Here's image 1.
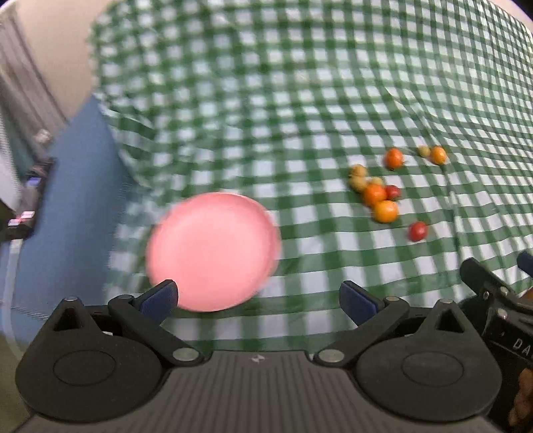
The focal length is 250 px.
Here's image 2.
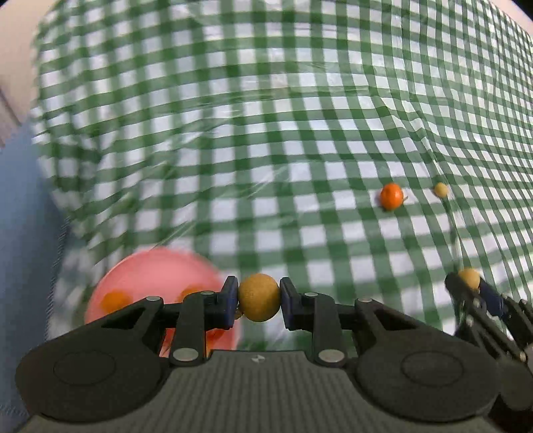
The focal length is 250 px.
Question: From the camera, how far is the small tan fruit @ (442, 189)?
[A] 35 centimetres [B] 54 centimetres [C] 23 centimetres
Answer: A

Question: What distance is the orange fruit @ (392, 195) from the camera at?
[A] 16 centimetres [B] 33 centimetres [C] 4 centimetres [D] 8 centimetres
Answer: B

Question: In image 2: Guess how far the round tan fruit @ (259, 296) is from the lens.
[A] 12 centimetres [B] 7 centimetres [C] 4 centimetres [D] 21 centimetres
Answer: A

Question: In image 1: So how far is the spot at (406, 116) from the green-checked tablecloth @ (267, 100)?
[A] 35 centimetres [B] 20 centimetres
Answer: A

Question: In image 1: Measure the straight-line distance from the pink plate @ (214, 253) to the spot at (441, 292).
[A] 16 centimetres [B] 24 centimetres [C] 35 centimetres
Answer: C

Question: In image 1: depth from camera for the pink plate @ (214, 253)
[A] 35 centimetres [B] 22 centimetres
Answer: A

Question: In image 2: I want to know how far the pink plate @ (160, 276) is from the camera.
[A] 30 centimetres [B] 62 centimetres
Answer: A

